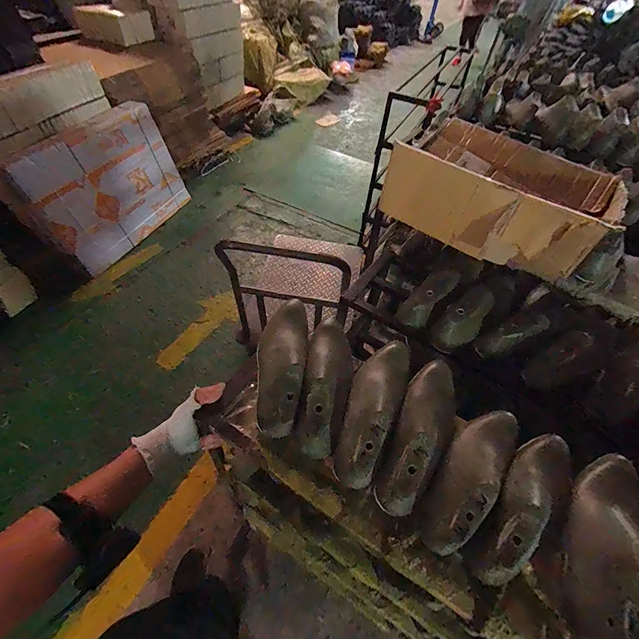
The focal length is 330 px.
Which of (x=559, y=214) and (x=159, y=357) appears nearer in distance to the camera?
(x=559, y=214)

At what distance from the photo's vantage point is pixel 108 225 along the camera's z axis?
213.8 centimetres

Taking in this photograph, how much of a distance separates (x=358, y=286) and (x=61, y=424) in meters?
1.598

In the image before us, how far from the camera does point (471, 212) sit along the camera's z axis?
26.32 inches

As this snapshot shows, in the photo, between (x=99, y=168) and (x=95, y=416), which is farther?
(x=99, y=168)

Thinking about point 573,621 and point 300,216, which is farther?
point 300,216

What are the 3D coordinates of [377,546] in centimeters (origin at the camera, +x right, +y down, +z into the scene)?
(7.1, 27.6, 40.7)

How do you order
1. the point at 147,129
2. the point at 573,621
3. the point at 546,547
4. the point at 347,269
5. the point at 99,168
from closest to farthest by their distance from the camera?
1. the point at 573,621
2. the point at 546,547
3. the point at 347,269
4. the point at 99,168
5. the point at 147,129

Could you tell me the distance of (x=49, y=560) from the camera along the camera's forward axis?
0.385m

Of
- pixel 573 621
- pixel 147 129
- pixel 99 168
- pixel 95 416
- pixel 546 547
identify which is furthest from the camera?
pixel 147 129

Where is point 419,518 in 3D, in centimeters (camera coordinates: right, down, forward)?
(12.4, 24.7, 41.4)

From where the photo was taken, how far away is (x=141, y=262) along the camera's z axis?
6.981 feet

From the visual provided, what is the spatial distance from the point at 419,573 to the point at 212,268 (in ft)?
6.722

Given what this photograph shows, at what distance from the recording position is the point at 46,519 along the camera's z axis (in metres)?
0.393

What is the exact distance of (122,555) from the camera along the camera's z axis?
440 millimetres

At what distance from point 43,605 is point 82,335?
1.619 meters

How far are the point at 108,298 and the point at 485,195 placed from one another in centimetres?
207.7

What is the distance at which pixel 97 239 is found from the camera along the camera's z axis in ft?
6.839

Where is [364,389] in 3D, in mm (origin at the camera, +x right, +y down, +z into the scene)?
(66, 104, 496)

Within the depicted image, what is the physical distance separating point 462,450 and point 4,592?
547 mm

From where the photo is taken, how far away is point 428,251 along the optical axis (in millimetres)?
934

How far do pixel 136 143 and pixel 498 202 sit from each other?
2.386 meters

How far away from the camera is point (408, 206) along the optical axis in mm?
739
